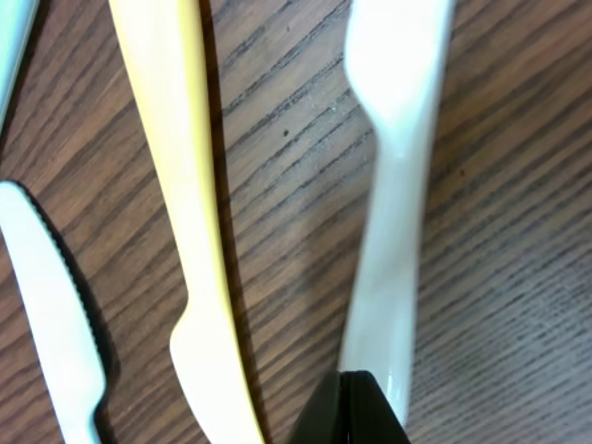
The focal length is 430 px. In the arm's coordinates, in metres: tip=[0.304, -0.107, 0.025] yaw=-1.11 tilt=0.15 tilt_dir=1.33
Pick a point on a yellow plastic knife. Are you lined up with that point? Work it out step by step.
Yellow plastic knife: at (157, 25)
Spot straight below the gripper: (354, 319)
Error right in the picture ≈ -0.048 m
Error up in the picture ≈ 0.079 m
Picture right, in the arm's axes = (cos(yaw), sin(yaw)) = (cos(-1.11), sin(-1.11)) = (0.445, -0.896)
Picture up, in the arm's axes = (-sin(yaw), cos(yaw)) = (0.896, 0.445)
Move = error right * picture right + error up * picture up = -0.048 * (0.445, -0.896) + 0.079 * (0.896, 0.445) = (0.049, 0.078) m
Goal = tip + move = (0.304, -0.107) + (0.049, 0.078) = (0.353, -0.029) m
Distance to move = sqrt(0.049^2 + 0.078^2) = 0.092 m
Lined up (within 0.02 m)? 0.092 >= 0.02, so no
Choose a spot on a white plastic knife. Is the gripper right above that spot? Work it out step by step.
White plastic knife: at (69, 358)
Spot straight below the gripper: (354, 319)
Error right in the picture ≈ -0.093 m
Error up in the picture ≈ -0.019 m
Picture right, in the arm's axes = (cos(yaw), sin(yaw)) = (cos(-1.11), sin(-1.11)) = (0.445, -0.896)
Picture up, in the arm's axes = (-sin(yaw), cos(yaw)) = (0.896, 0.445)
Move = error right * picture right + error up * picture up = -0.093 * (0.445, -0.896) + (-0.019) * (0.896, 0.445) = (-0.058, 0.075) m
Goal = tip + move = (0.304, -0.107) + (-0.058, 0.075) = (0.246, -0.032) m
Distance to move = sqrt((-0.058)^2 + 0.075^2) = 0.095 m
Lined up (within 0.02 m)? 0.095 >= 0.02, so no
